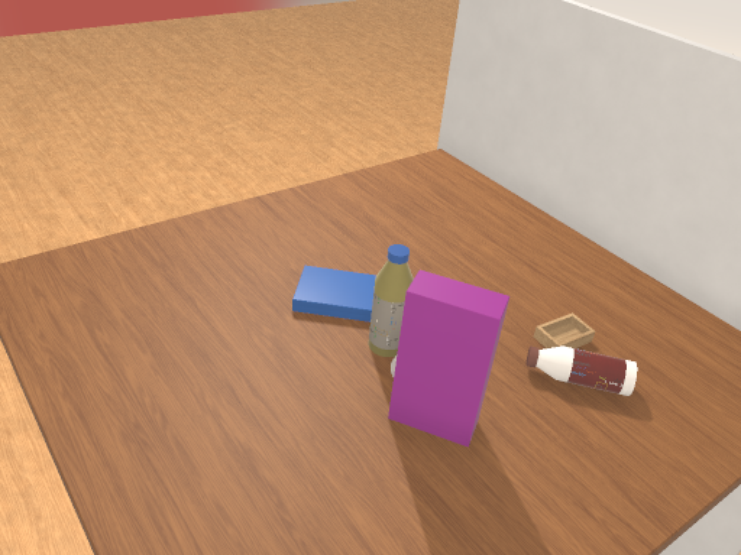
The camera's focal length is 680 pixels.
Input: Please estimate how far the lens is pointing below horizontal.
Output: 36°
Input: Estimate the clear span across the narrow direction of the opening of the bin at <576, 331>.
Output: 0.040 m
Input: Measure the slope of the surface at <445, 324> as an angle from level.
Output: 90°
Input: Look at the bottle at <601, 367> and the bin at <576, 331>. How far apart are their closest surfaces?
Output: 0.018 m
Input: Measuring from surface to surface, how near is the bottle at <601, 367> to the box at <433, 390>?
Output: 0.127 m
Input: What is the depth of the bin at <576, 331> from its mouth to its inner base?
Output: 0.016 m
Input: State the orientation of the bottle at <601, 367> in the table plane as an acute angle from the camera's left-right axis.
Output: 14°
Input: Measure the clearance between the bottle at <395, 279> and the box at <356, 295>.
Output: 0.018 m
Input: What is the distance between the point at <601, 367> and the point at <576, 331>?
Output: 0.132 m
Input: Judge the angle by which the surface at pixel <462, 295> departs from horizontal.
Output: 0°
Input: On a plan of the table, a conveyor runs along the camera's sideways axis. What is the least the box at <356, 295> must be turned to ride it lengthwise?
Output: 7°
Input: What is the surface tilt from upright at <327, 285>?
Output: 90°
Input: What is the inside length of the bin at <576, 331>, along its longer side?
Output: 0.068 m
